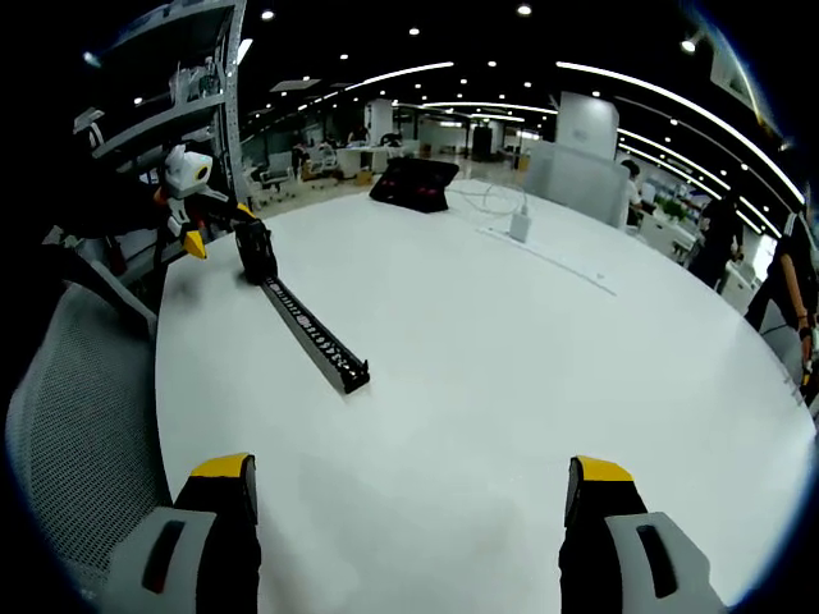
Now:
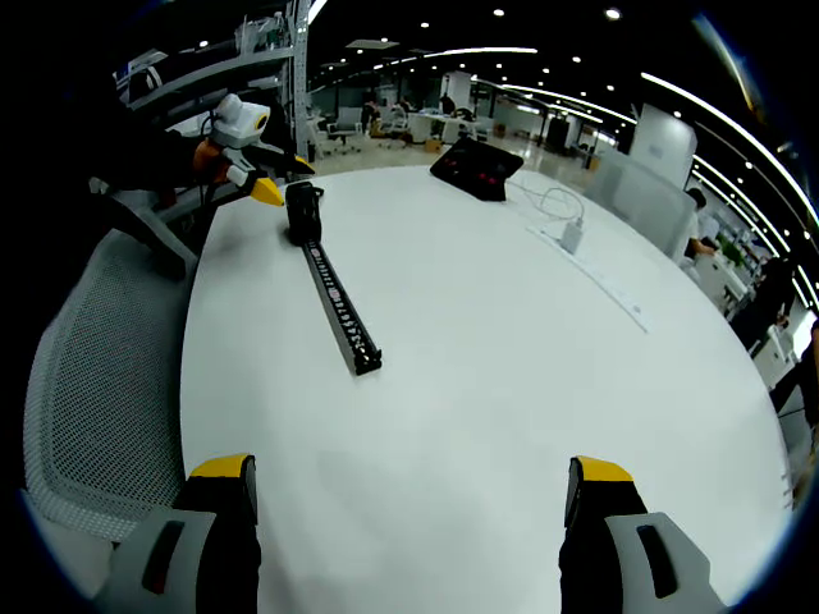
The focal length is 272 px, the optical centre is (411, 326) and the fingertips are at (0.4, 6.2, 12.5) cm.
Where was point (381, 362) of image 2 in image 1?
[368, 375]
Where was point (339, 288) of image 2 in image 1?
[307, 314]
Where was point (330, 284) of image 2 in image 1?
[297, 313]
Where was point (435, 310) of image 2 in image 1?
[407, 318]
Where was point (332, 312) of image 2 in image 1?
[305, 338]
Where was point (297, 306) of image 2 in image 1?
[267, 337]
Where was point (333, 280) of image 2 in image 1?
[299, 309]
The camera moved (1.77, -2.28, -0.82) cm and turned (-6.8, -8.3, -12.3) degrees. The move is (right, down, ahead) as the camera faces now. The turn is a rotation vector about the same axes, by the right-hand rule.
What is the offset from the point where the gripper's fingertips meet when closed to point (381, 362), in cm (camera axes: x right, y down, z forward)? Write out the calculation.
Match in image 1: (368, 375)
Lens distortion: small
Without the rotation = (368, 375) rotated by (6.8, 8.3, 12.3) degrees = (402, 336)
Parallax in y = 336 - 362 = -26 px
Pixels from centre = 336 - 326 = 10 px
Depth = (focal length × move down - pixels from centre × move ahead) / parallax = (272 × (-2.28) - 10 × (-0.82)) / (-26) = (-620.16 - (-8.2)) / (-26) = -611.96 / (-26) = 23.5 cm
Right of the camera = (x - centre x) × depth / focal length = (381 - 411) × 23.5 / 272 = -2.6 cm
Down from the camera = (y - centre y) × depth / focal length = (362 - 326) × 23.5 / 272 = 3.1 cm
From the fingertips = (right, down, depth) - fingertips = (-2.6, 3.1, 23.5) - (0.4, 6.2, 12.5) = (-3.0, -3.1, 11.0) cm
Between the fingers? no
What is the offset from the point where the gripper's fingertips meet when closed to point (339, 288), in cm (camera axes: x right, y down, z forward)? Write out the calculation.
Match in image 1: (307, 314)
Lens distortion: small
Without the rotation = (307, 314) rotated by (6.8, 8.3, 12.3) degrees = (357, 265)
Parallax in y = 265 - 288 = -23 px
Pixels from centre = 265 - 326 = -61 px
Depth = (focal length × move down - pixels from centre × move ahead) / parallax = (272 × (-2.28) - (-61) × (-0.82)) / (-23) = (-620.16 - 50.02) / (-23) = -670.18 / (-23) = 29.1 cm
Right of the camera ≈ -8.0 cm
Down from the camera ≈ -4.2 cm
From the fingertips = (right, down, depth) - fingertips = (-8.0, -4.2, 29.1) - (0.4, 6.2, 12.5) = (-8.4, -10.4, 16.6) cm
Between the fingers? no
